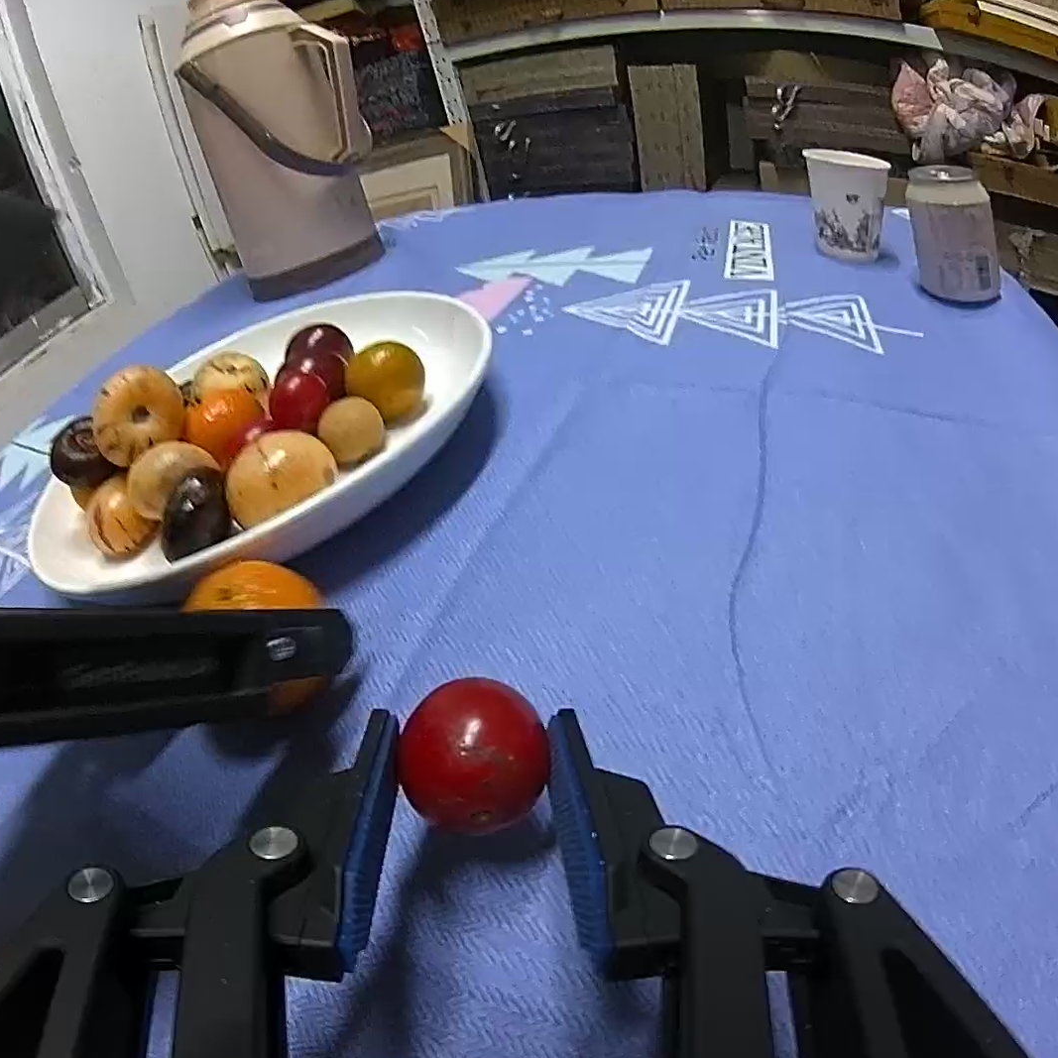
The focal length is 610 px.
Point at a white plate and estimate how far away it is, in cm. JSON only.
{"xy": [437, 325], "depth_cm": 31.2}
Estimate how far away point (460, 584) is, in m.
0.203
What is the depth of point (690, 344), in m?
0.290
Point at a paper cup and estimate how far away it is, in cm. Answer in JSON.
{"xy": [845, 182], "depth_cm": 31.1}
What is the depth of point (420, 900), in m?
0.129
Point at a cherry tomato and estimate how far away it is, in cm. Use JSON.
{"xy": [299, 398], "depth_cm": 24.4}
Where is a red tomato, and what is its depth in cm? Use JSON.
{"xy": [470, 751], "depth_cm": 10.7}
